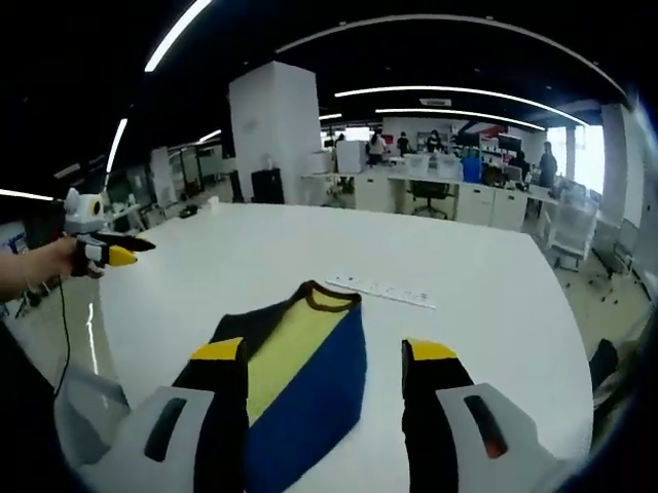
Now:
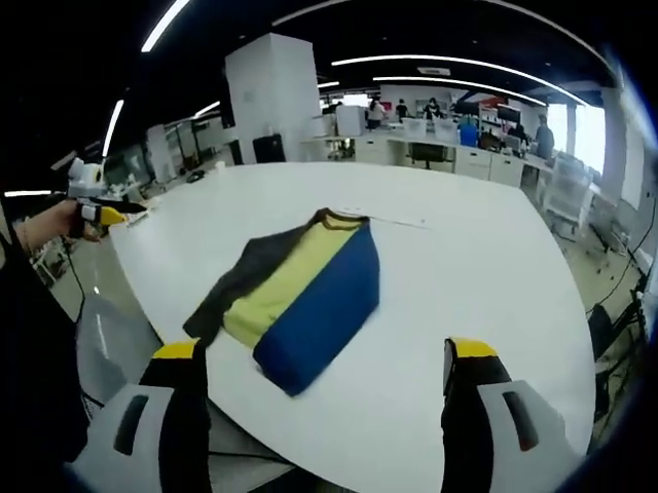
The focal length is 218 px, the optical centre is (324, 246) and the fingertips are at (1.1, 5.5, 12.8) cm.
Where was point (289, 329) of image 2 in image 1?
[262, 437]
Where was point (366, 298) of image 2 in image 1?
[347, 411]
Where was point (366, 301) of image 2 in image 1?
[347, 415]
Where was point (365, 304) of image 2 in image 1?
[346, 419]
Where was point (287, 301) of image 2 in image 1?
[262, 403]
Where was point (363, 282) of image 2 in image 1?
[346, 390]
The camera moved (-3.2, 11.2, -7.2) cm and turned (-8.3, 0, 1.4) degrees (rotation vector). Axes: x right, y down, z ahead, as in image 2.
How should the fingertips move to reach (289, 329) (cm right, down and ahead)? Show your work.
In image 1: (262, 437)
Lens distortion: too large to triangulate
Estimated depth: about 28.3 cm
Right of the camera: about -4.9 cm
Down from the camera: about 11.4 cm
Offset = (right, down, depth) - fingertips = (-4.9, 11.4, 28.3) - (1.1, 5.5, 12.8) = (-6.0, 5.9, 15.5) cm
If I closed now, would that point be between the fingertips? no
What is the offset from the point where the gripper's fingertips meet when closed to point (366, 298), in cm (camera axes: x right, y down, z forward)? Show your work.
In image 1: (347, 411)
Lens distortion: too large to triangulate
Estimated depth: about 34.7 cm
Right of the camera: about 6.9 cm
Down from the camera: about 8.5 cm
Offset = (right, down, depth) - fingertips = (6.9, 8.5, 34.7) - (1.1, 5.5, 12.8) = (5.8, 3.0, 21.9) cm
If I closed now, would that point be between the fingertips? no
